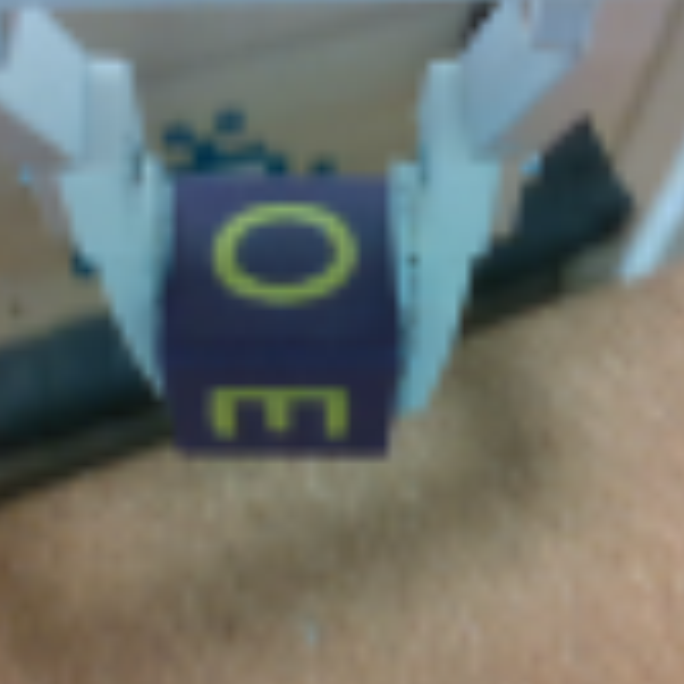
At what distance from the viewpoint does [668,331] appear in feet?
1.528

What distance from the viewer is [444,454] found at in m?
0.428

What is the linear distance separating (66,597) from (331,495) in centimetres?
10.5

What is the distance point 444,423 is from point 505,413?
0.085 ft

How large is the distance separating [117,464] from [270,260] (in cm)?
26.4

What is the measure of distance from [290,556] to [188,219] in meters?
0.247

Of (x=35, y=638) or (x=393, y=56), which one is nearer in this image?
(x=393, y=56)

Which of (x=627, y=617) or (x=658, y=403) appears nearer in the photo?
(x=627, y=617)

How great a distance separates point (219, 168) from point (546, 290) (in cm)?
21.7

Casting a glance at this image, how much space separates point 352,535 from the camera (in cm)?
40.7

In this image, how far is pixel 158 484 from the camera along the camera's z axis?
413mm

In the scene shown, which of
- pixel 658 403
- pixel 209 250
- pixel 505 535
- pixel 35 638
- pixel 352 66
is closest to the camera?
pixel 209 250

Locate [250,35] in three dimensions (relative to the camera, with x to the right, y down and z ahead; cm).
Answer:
(-2.4, -8.0, 28.1)

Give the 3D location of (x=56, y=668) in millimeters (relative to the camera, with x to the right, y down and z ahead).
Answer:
(-99, 114, 374)

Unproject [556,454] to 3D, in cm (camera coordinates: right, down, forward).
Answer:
(8.6, 4.5, 43.2)

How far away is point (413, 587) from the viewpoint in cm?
39.8

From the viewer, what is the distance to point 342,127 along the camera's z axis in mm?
330

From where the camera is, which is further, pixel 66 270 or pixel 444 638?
pixel 444 638

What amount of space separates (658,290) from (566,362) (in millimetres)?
58

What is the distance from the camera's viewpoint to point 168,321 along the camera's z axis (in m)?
0.165

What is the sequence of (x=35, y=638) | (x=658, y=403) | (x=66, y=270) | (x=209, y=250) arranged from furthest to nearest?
(x=658, y=403) → (x=35, y=638) → (x=66, y=270) → (x=209, y=250)

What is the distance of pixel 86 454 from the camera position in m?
0.414

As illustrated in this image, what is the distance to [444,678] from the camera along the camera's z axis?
0.380m
